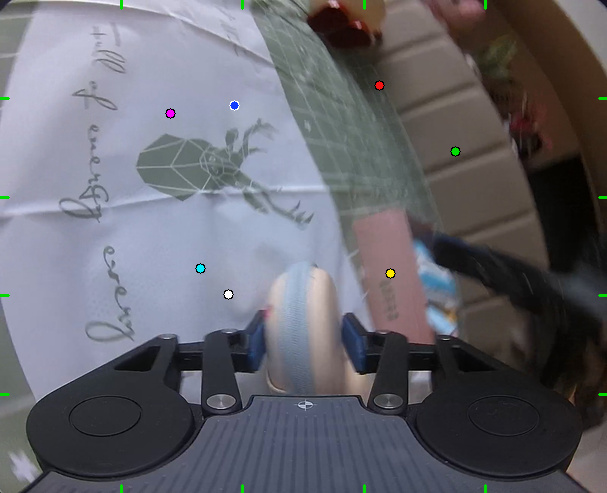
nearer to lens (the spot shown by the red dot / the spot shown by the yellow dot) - the spot shown by the yellow dot
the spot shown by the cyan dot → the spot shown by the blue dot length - 0.153 m
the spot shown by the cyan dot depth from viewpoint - 0.156 m
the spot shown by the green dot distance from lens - 0.644 m
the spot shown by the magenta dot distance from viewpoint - 0.163 m
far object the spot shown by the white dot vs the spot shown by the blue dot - the spot shown by the blue dot
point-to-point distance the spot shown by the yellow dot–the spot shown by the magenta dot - 0.271 m
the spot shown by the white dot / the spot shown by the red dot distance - 0.780 m
